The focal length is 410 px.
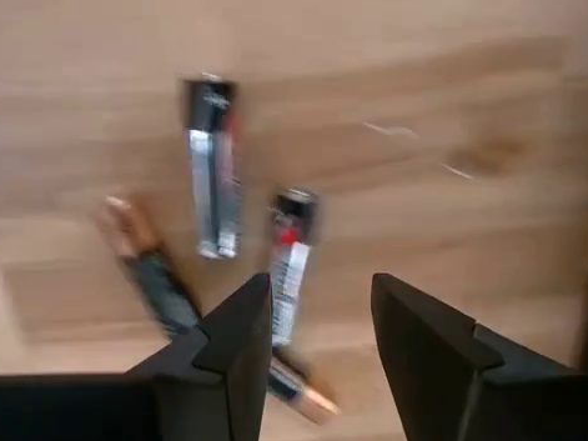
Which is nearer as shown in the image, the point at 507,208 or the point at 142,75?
the point at 142,75

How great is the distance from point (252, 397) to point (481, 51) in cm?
11.0

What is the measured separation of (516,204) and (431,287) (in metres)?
0.040

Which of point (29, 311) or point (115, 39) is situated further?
point (29, 311)

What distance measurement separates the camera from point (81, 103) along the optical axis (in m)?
0.113

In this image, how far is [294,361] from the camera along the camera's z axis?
5.92 inches

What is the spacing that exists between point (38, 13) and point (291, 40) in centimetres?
6.7

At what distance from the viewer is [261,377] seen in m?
0.085

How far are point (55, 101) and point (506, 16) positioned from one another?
12.9 centimetres

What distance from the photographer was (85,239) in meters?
0.127

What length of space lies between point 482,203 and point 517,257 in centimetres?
2.7

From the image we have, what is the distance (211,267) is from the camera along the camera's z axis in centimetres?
13.4

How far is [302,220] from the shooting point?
0.426 feet

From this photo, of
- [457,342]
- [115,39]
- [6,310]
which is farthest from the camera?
[6,310]

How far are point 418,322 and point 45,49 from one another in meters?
0.116

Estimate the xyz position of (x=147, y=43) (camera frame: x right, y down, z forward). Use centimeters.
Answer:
(-4.0, -4.8, 10.9)

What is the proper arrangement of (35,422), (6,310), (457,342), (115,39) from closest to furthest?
(35,422) < (457,342) < (115,39) < (6,310)

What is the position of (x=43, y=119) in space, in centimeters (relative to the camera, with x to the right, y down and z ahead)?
(-7.1, -2.9, 11.4)

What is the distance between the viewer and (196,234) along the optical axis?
129 mm

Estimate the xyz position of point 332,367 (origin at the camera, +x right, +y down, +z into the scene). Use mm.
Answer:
(15, 55, 152)

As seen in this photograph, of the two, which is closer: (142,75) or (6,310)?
(142,75)

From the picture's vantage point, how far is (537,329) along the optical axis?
0.154 meters

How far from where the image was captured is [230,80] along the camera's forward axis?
114 millimetres
